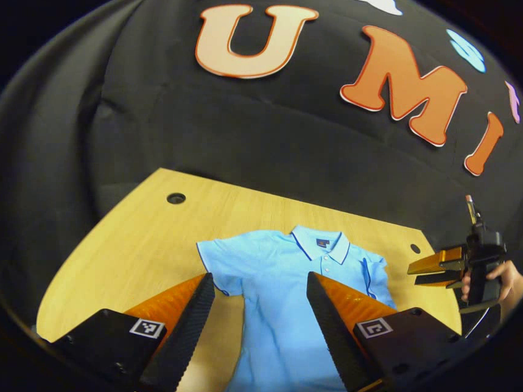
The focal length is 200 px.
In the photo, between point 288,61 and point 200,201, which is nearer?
point 288,61

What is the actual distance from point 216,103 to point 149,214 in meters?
0.384

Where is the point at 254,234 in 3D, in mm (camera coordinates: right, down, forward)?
(-17, 113, 489)

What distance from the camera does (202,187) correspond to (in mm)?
631

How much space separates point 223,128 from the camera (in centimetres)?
51.3

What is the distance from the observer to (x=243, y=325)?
0.859ft

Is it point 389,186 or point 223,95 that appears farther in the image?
point 389,186

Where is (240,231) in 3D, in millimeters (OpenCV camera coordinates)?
(-53, 104, 491)

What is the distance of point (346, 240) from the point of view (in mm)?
521

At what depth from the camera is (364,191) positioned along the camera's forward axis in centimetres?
58.1

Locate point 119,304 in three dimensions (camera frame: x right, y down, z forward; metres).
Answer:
(-0.255, 0.219, 0.224)

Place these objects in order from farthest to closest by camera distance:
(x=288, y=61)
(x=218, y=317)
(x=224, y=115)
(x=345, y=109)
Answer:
(x=224, y=115), (x=345, y=109), (x=288, y=61), (x=218, y=317)

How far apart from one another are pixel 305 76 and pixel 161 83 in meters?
0.396

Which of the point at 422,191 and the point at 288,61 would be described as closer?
the point at 288,61

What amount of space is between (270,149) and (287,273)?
0.376 m

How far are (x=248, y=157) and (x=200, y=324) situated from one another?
529 millimetres

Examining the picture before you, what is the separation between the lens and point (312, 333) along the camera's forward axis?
0.841 ft

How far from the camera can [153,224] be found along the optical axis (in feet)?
1.421

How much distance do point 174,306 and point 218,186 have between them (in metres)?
0.588

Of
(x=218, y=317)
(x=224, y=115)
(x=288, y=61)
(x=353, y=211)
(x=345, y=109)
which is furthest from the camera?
(x=353, y=211)

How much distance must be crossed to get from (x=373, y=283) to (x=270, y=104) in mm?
569

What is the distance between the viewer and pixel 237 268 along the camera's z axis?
38.1cm

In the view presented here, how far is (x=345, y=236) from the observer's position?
0.553 metres
